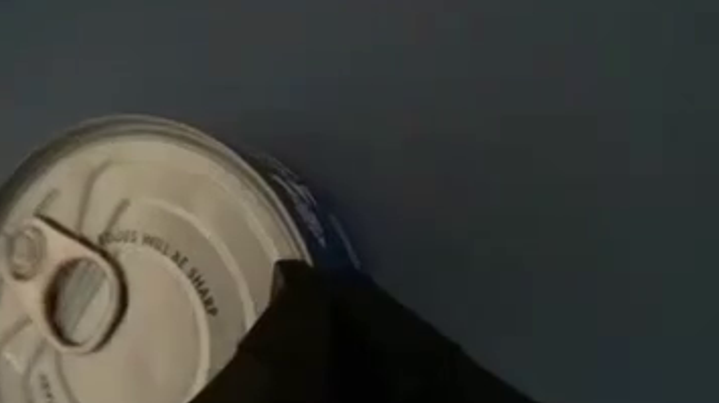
<question>camera to the spot at pixel x=282, y=35 distance pls</question>
<answer>15.5cm</answer>
<question>camera to the spot at pixel x=108, y=132 distance pls</question>
<answer>12.5cm</answer>
<question>camera to the spot at pixel x=140, y=11 distance pls</question>
<answer>16.2cm</answer>
<question>camera to the spot at pixel x=616, y=217 distance pls</question>
<answer>14.3cm</answer>
<question>camera to the spot at pixel x=541, y=195 distance pls</question>
<answer>14.6cm</answer>
